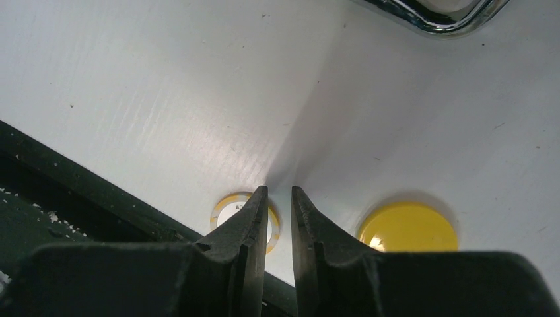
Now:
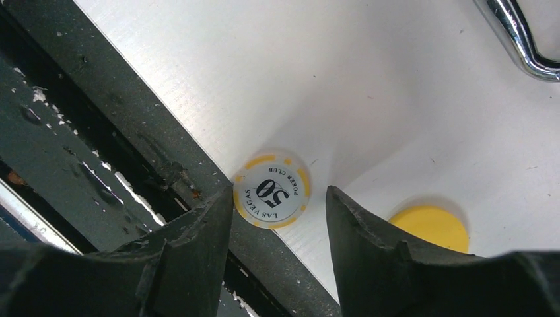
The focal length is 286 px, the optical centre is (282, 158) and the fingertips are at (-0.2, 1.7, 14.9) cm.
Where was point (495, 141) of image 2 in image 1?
[439, 114]
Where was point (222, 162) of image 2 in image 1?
[191, 217]
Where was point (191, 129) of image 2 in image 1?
[156, 205]
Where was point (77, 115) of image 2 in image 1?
[85, 220]
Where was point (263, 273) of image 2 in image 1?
[278, 299]
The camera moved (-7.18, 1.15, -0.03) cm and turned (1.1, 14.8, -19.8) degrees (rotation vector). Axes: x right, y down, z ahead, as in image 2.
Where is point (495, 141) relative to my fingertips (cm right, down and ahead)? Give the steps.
Same point in image 1: (439, 114)
Lens distortion: small
Without the rotation = (439, 114) rotated by (-1.1, -14.8, 19.8) degrees = (358, 162)
Disparity in x = 358 - 495 = -137 px
Pixels from centre = 358 - 282 = 76 px
Depth = (focal length * move right - pixels from centre * move ahead) / disparity = (286 * (-7.18) - 76 * (-0.03)) / (-137) = (-2053.48 - (-2.28)) / (-137) = -2051.2 / (-137) = 15.0 cm
Right of the camera = (x - centre x) * depth / focal length = (495 - 282) * 15.0 / 286 = 11.2 cm
Down from the camera = (y - centre y) * depth / focal length = (141 - 158) * 15.0 / 286 = -0.9 cm
Offset = (right, down, depth) - fingertips = (11.2, -0.9, 15.0) - (-0.2, 1.7, 14.9) = (11.4, -2.6, 0.1) cm
Would closing now pinch that exact spot? no
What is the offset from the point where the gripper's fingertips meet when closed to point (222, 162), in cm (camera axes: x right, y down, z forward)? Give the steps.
Same point in image 1: (191, 217)
Lens distortion: small
Without the rotation = (191, 217) rotated by (-1.1, -14.8, 19.8) degrees = (82, 178)
Disparity in x = 82 - 222 = -140 px
Pixels from centre = 82 - 282 = -200 px
Depth = (focal length * move right - pixels from centre * move ahead) / disparity = (286 * (-7.18) - (-200) * (-0.03)) / (-140) = (-2053.48 - 6) / (-140) = -2059.48 / (-140) = 14.7 cm
Right of the camera = (x - centre x) * depth / focal length = (222 - 282) * 14.7 / 286 = -3.1 cm
Down from the camera = (y - centre y) * depth / focal length = (162 - 158) * 14.7 / 286 = 0.2 cm
Offset = (right, down, depth) - fingertips = (-3.1, 0.2, 14.7) - (-0.2, 1.7, 14.9) = (-2.9, -1.5, -0.2) cm
Would closing now pinch that exact spot? maybe
